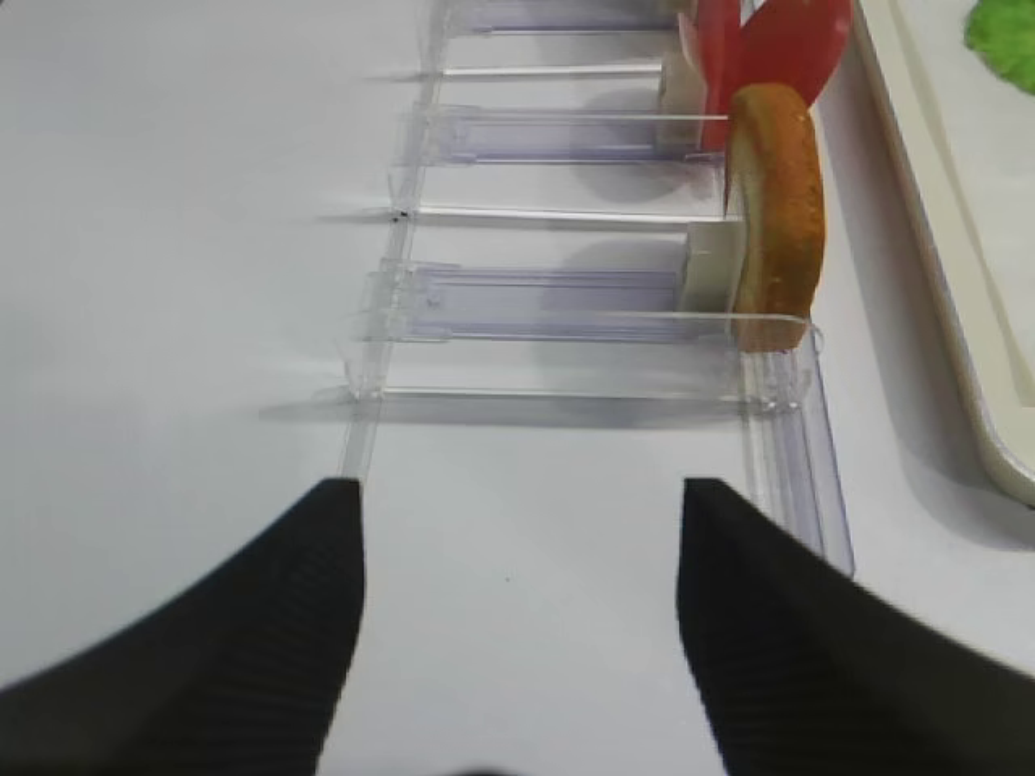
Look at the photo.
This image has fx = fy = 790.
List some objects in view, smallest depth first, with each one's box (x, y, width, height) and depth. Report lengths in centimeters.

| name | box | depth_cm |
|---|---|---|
| toy bread slice | [726, 84, 100, 267] | 26.0 |
| white tray | [855, 0, 180, 504] | 32.7 |
| red toy food slice | [679, 0, 63, 150] | 34.4 |
| red toy food slice | [737, 0, 115, 105] | 34.7 |
| clear acrylic rack | [340, 0, 512, 574] | 34.7 |

